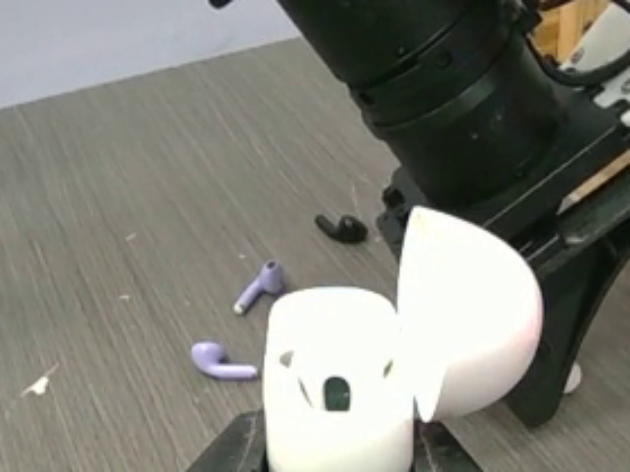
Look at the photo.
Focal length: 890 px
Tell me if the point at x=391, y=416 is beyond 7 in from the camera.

no

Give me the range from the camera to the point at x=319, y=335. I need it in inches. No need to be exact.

Looks like 5 in.

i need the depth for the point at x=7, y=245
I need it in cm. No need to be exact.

I'd estimate 51 cm.

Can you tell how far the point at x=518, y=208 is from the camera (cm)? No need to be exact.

I'd say 29 cm.

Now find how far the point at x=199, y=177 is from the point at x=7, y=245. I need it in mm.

It's about 119 mm.

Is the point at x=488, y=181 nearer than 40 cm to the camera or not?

yes

